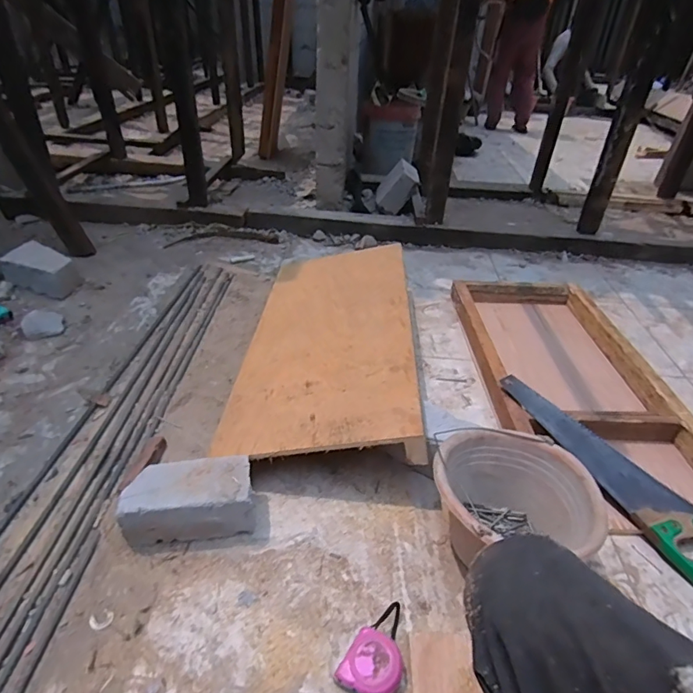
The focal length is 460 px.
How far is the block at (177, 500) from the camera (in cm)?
80.2
